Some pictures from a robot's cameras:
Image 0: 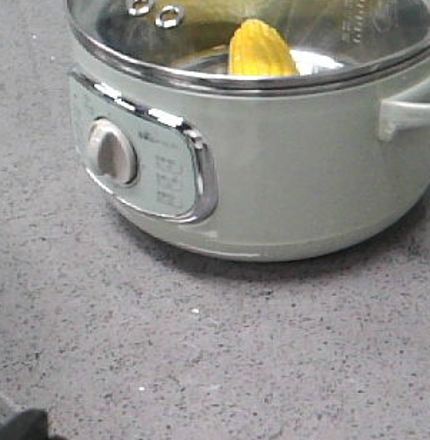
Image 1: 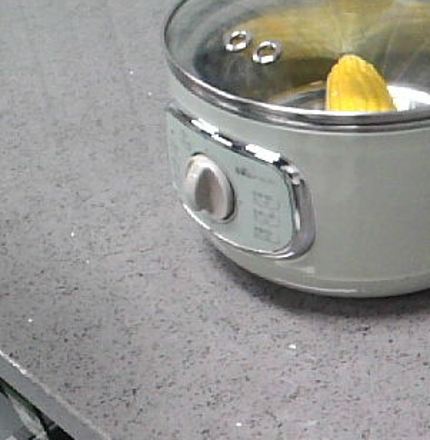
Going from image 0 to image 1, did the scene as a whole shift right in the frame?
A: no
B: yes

B

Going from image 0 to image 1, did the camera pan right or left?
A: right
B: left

B

